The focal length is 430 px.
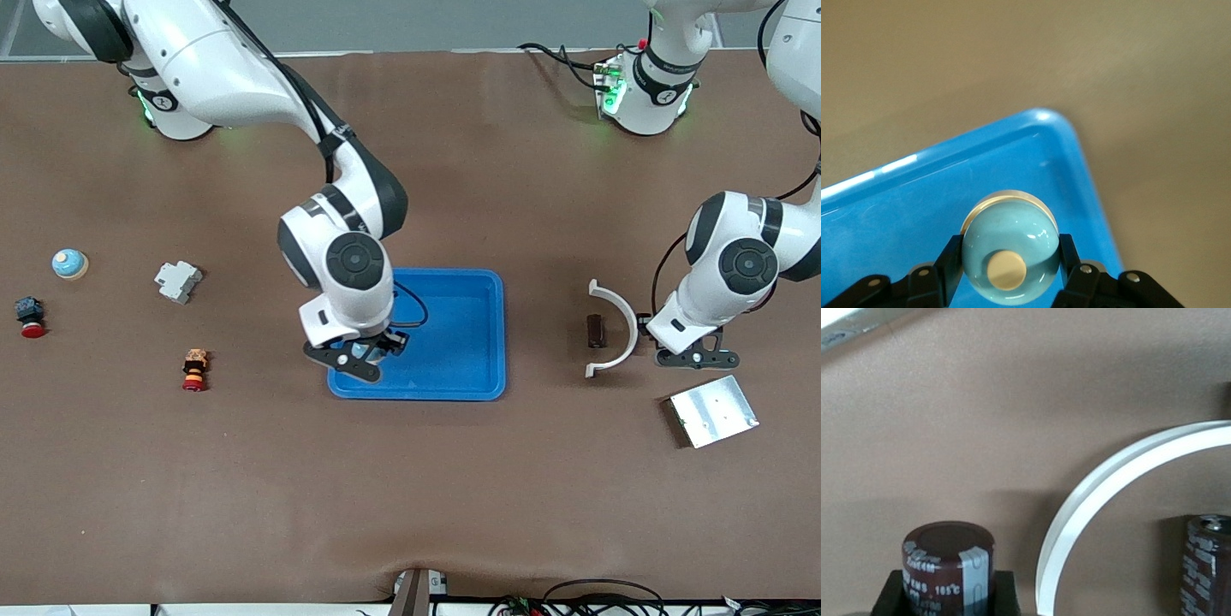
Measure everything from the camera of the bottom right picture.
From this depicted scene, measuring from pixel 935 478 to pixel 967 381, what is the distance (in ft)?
0.159

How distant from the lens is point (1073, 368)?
191 mm

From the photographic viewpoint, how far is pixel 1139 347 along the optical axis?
0.618 ft

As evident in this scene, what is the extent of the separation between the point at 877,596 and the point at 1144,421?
156mm

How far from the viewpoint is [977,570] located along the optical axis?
12.8 centimetres

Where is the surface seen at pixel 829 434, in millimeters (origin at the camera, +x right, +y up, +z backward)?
(-95, 13, -198)

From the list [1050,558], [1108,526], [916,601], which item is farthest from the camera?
[1108,526]

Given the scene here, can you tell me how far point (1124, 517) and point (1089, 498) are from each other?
0.036 m

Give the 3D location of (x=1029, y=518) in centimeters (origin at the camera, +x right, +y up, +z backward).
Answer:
(0.1, -2.7, -20.6)

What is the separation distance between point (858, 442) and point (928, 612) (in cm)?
10.3

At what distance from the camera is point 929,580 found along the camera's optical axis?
0.406ft

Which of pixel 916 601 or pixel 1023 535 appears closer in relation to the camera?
pixel 916 601

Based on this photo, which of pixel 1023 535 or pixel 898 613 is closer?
pixel 898 613

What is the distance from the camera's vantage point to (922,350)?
0.619 feet

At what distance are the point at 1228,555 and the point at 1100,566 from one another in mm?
56

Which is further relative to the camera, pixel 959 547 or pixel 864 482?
pixel 864 482

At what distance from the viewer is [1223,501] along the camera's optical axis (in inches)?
8.02

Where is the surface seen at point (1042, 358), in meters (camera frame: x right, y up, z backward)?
(0.007, 0.045, -0.190)

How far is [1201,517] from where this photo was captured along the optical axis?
0.663ft

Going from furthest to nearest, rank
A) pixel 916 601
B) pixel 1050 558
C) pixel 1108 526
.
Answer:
pixel 1108 526, pixel 1050 558, pixel 916 601

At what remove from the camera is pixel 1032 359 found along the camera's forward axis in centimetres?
19.0

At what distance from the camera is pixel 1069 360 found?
190mm

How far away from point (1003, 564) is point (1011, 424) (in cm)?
6.9
